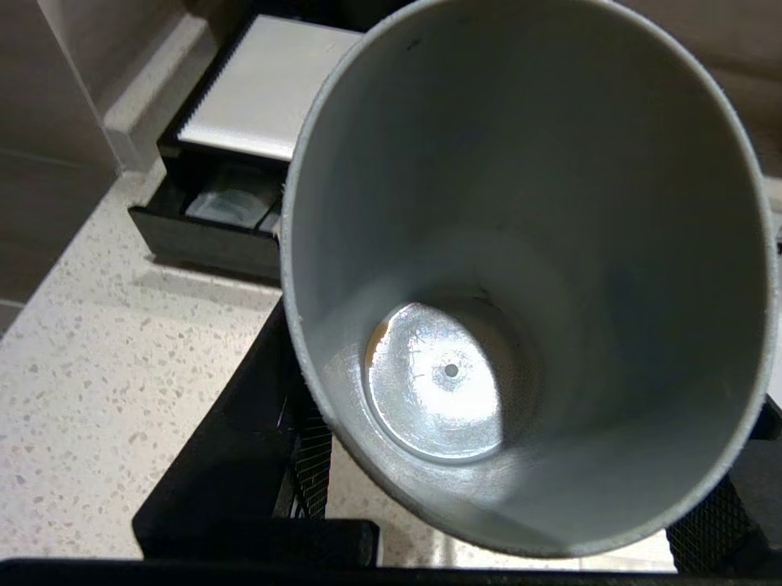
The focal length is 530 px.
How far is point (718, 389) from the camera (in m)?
0.068
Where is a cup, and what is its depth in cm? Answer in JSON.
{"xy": [524, 277], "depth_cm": 12.1}
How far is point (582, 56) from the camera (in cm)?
7.5
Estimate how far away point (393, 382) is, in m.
0.124
